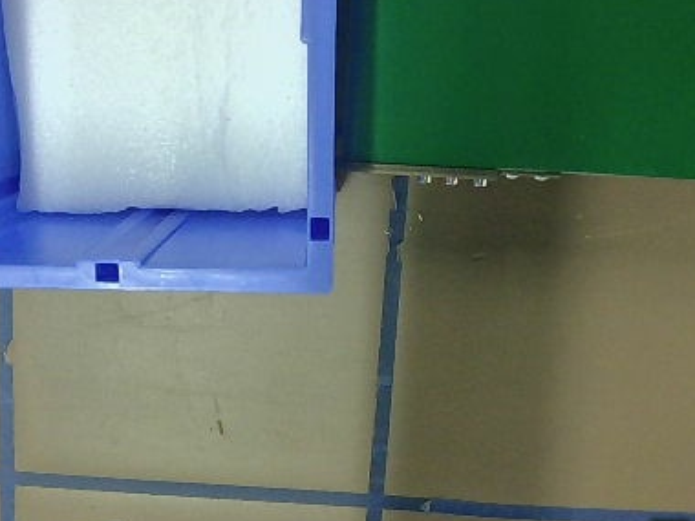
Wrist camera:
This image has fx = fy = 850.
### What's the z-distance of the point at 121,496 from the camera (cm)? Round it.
55

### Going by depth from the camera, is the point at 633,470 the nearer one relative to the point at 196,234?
No.

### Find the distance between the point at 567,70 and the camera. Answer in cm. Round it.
43

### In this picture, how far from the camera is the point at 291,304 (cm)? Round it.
52

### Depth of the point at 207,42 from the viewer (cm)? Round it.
46

